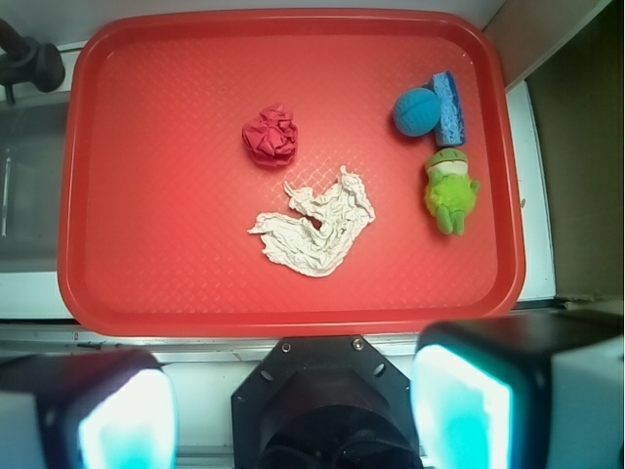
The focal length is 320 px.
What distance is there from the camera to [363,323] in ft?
0.875

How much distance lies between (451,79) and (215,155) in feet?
0.729

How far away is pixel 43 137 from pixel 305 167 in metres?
0.252

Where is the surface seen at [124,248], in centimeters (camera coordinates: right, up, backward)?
(-15.3, -0.8, -28.1)

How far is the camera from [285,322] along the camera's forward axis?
26.7 centimetres

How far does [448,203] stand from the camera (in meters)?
0.264

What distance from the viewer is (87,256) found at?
27.9 centimetres

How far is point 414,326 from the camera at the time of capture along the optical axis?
270 millimetres

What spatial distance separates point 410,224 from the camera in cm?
29.2

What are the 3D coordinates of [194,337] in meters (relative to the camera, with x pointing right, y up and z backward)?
(-0.085, -0.082, -0.266)

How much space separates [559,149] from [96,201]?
43.6cm

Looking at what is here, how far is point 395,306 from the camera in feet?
0.935

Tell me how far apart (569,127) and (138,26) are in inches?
16.40

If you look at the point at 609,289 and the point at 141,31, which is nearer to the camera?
the point at 609,289

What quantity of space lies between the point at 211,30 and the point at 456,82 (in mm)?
244

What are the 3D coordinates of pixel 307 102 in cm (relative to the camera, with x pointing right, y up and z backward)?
(1.0, 12.8, -29.7)

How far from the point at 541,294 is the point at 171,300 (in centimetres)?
35.0

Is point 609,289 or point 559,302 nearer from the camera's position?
point 609,289

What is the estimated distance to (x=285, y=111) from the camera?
27.4cm

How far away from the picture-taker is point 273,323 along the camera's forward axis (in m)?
0.267
